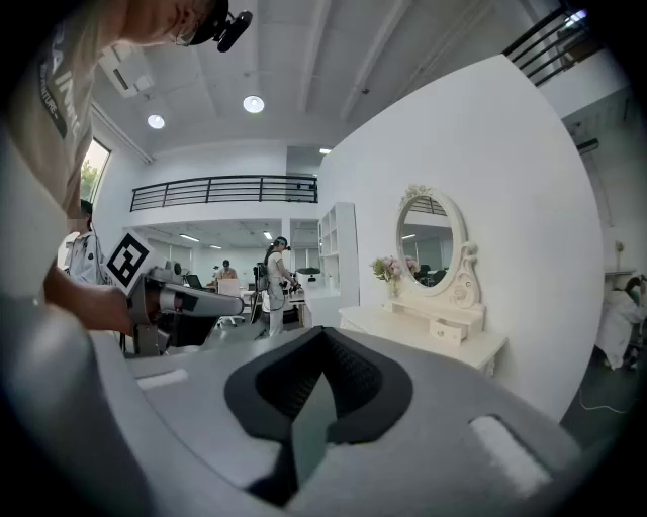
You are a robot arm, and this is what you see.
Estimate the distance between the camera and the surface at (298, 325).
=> It's 2.68 m away.
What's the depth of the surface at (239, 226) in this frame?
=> About 4.14 m from the camera.
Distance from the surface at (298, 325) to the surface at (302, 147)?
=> Around 4.82 m, point to point.
